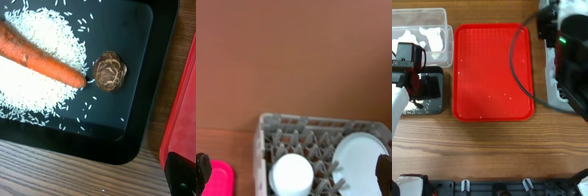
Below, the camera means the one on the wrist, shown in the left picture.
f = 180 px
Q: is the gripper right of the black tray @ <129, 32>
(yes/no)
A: no
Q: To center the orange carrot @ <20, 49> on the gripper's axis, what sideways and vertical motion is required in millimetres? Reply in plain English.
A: Needs 62 mm to the left and 38 mm up to point at the orange carrot @ <20, 49>.
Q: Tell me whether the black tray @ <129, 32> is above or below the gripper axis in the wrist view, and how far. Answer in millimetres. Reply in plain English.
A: Offset is 51 mm up.
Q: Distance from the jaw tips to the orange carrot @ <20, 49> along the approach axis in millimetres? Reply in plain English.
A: 116 mm or so.
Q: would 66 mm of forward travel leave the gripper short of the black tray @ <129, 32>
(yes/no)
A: yes
